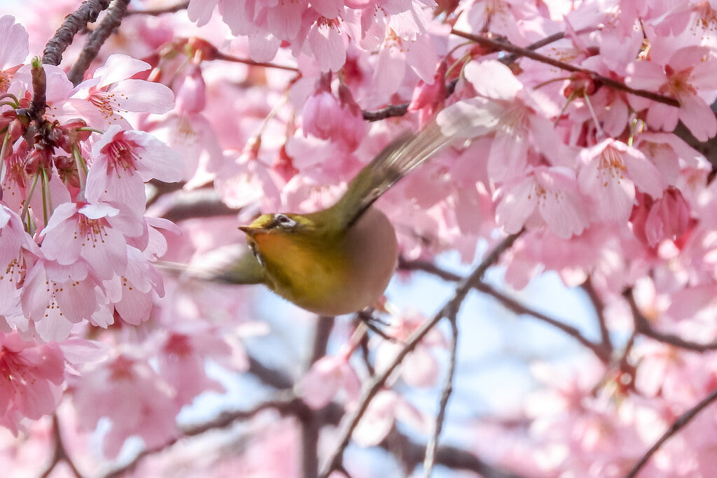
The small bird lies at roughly 35.1 cm from the camera.
